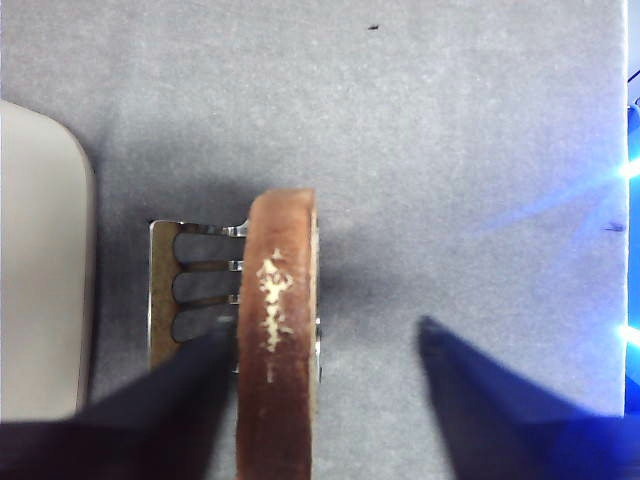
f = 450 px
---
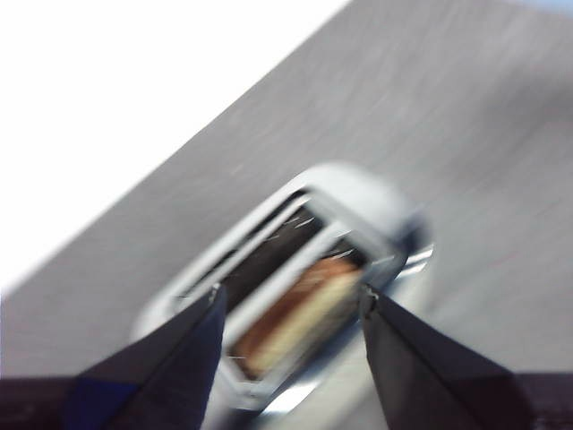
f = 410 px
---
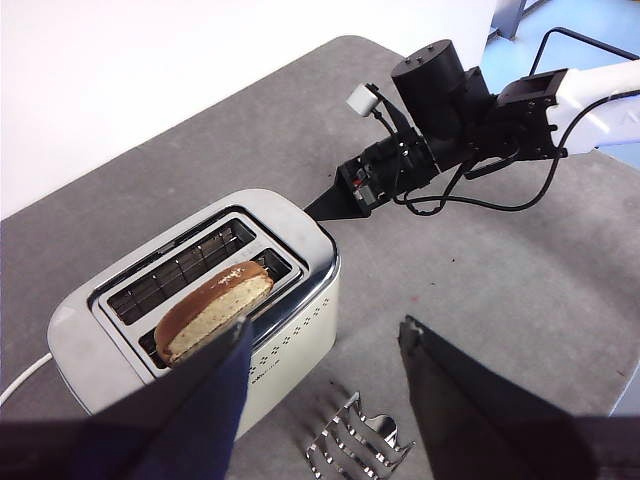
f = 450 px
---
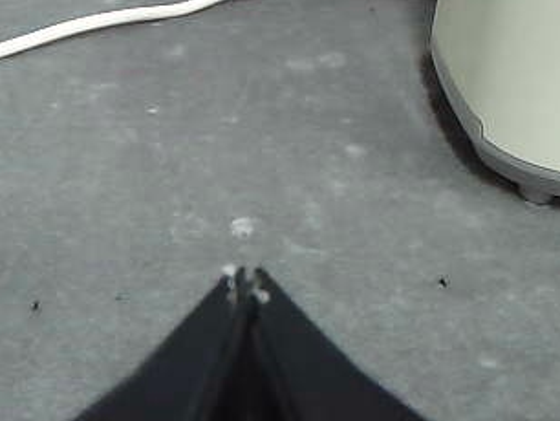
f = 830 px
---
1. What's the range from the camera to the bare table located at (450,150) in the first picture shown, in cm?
It's 24.0 cm away.
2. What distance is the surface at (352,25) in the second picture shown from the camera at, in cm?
79.0 cm.
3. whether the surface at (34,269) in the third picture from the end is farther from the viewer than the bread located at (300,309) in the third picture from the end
yep
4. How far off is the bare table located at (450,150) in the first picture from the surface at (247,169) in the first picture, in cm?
About 11.2 cm, straight-line.
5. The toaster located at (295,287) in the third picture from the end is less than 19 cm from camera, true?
nope
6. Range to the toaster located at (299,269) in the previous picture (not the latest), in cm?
The toaster located at (299,269) in the previous picture (not the latest) sits about 42.0 cm away.
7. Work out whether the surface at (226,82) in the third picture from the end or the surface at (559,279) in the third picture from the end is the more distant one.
It would be the surface at (226,82) in the third picture from the end.
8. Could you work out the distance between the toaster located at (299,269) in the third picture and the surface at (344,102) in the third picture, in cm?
Around 54.3 cm, point to point.
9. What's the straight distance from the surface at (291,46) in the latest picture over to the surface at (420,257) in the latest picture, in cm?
Approximately 17.6 cm.
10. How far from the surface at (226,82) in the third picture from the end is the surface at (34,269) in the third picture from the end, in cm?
Around 44.1 cm, point to point.
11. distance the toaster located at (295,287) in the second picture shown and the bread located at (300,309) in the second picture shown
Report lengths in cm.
Around 1.5 cm.
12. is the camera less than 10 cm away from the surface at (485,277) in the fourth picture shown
nope
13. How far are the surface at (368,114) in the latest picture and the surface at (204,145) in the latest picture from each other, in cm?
About 8.4 cm, straight-line.
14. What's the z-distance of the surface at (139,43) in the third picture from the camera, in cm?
It's 68.9 cm away.
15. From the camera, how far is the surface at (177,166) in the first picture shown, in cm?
It's about 26.5 cm away.
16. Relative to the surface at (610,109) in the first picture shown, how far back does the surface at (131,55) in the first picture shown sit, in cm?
The surface at (131,55) in the first picture shown is 4.3 cm farther back.
